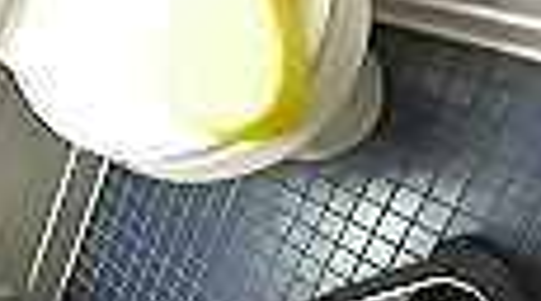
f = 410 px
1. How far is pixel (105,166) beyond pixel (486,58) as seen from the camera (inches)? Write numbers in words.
Eighteen inches
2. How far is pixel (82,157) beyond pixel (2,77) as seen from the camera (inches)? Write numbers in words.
Nine inches
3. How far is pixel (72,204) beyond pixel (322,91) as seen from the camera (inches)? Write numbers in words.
Twenty-nine inches
